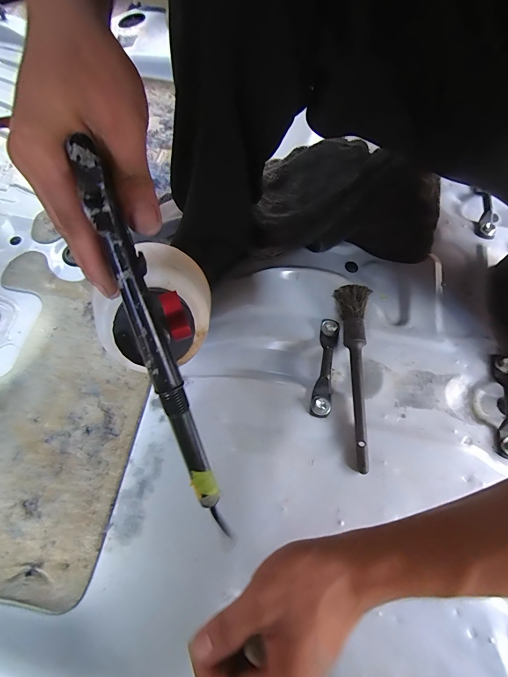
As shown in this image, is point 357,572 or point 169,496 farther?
point 169,496

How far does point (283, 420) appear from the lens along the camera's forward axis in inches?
15.59

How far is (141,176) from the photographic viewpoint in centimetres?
20.5

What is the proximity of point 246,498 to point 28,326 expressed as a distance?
0.418 m

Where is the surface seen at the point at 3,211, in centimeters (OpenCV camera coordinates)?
(-44.3, -22.5, 61.6)

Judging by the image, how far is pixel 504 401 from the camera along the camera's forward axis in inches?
16.30

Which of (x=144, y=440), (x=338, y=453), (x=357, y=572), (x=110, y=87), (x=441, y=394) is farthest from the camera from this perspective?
(x=144, y=440)

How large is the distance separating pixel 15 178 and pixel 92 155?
60.0cm

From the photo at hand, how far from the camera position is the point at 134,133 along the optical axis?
0.197 meters

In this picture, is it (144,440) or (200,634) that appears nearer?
(200,634)

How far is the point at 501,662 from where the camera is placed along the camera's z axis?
0.313 m

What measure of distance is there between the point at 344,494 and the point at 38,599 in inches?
13.80

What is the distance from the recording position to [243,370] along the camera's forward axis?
0.442 m

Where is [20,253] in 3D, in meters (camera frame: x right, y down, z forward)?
(-0.391, -0.143, 0.585)

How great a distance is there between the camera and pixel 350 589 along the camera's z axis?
0.716 feet

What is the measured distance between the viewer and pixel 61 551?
0.410m

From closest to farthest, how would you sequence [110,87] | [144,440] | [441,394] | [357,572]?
[110,87] < [357,572] < [441,394] < [144,440]

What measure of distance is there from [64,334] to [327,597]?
0.483 meters

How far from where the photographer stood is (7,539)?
16.24 inches

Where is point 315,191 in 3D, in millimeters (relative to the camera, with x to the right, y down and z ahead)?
(82, -196, 468)

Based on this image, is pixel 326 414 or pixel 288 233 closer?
pixel 326 414

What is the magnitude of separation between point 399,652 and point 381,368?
0.270m

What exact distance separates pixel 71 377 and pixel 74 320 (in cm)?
9.3
